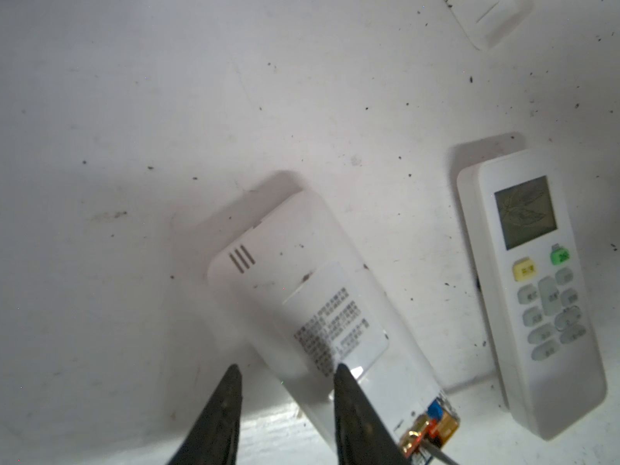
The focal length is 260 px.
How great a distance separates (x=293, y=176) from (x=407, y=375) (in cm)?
9.2

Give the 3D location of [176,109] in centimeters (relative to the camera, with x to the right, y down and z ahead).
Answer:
(-5.3, -4.6, 9.8)

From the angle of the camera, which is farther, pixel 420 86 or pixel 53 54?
pixel 420 86

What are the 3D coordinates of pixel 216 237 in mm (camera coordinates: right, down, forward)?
(-38, 2, 103)

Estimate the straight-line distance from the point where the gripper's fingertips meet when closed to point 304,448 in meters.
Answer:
0.04

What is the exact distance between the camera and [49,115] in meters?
0.08

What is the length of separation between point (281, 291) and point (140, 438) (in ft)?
0.24

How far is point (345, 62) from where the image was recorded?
123 millimetres

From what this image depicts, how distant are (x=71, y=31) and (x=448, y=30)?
17.4cm

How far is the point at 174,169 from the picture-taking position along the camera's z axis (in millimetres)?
98

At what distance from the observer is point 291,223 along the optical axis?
0.10m

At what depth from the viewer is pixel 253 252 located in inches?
3.67

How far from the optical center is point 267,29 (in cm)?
11.1

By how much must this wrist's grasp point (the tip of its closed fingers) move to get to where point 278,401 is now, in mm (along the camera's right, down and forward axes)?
(-5, 19, 18)

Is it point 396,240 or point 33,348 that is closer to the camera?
point 33,348

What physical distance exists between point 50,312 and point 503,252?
0.619 ft

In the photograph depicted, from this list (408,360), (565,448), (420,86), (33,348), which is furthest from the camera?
(565,448)

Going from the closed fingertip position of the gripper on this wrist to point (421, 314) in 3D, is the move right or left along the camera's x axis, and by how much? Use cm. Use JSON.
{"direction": "right", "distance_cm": 6.3}

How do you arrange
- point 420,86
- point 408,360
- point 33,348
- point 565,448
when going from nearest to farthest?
point 33,348 → point 408,360 → point 420,86 → point 565,448

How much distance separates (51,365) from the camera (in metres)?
0.08

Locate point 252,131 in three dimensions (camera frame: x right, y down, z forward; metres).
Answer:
(-0.025, -0.040, 0.108)

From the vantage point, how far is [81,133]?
0.286ft

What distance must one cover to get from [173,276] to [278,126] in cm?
7.2

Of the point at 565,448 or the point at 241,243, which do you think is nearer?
the point at 241,243

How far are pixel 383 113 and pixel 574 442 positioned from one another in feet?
0.68

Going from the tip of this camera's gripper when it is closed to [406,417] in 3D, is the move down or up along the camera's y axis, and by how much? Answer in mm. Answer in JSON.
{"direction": "down", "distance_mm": 25}

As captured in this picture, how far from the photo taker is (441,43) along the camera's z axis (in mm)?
143
